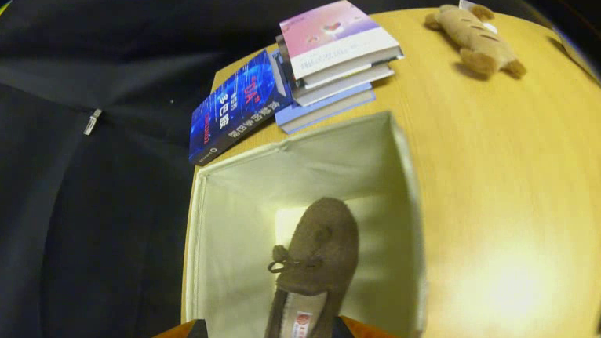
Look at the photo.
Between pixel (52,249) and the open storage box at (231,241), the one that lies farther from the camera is pixel (52,249).
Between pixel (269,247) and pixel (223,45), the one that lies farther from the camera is pixel (223,45).
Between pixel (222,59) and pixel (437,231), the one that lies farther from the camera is pixel (222,59).
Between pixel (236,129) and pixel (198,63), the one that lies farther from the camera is pixel (198,63).
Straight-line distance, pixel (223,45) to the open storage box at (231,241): 71.1 cm.
